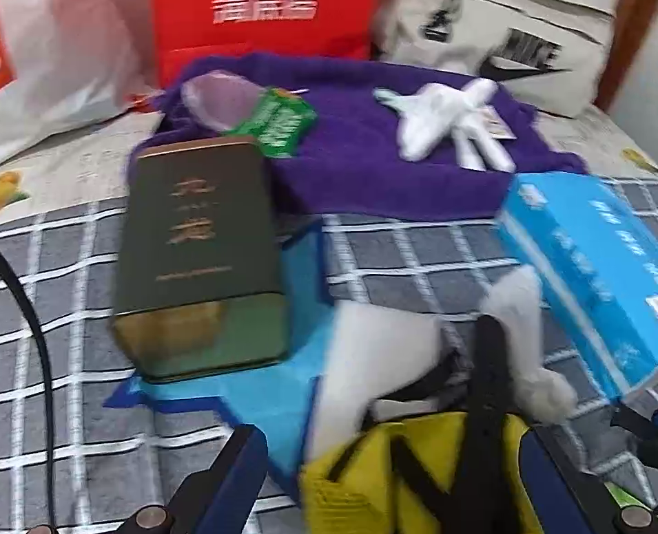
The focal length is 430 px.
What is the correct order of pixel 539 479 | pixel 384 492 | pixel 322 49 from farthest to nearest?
1. pixel 322 49
2. pixel 384 492
3. pixel 539 479

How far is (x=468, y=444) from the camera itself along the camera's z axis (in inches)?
6.11

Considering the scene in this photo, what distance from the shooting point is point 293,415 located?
19.4 centimetres

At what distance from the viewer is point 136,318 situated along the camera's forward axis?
161 mm

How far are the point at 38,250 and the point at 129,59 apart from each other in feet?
0.78

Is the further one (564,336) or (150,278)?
(564,336)

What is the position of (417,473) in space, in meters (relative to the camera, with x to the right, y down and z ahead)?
(0.033, 0.079, 0.147)

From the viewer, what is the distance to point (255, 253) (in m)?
0.18

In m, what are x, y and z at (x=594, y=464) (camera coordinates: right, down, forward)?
(0.141, 0.104, 0.177)

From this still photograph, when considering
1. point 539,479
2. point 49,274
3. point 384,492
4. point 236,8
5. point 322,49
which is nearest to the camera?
point 539,479

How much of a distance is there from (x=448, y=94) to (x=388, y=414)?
26.3cm

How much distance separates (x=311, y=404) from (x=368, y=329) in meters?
0.05

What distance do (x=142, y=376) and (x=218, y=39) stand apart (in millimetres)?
340

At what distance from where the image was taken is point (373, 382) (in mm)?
172

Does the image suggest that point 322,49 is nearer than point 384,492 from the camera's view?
No

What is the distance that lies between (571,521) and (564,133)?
501 mm

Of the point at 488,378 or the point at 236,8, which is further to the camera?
the point at 236,8

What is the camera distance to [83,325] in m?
0.21

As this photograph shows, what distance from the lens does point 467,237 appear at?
11.32 inches

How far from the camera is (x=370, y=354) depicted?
0.598ft

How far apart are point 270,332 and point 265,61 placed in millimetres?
318

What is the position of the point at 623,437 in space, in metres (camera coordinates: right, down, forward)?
(0.169, 0.096, 0.187)

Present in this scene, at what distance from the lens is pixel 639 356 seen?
0.18m
